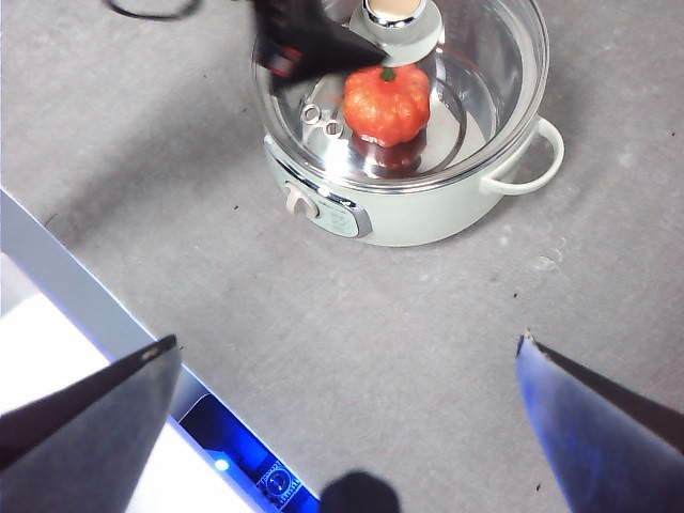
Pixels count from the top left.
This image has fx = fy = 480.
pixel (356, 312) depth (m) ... 0.471
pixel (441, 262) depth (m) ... 0.478
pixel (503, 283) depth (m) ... 0.464
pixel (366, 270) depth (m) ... 0.484
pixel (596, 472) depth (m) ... 0.086
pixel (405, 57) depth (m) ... 0.364
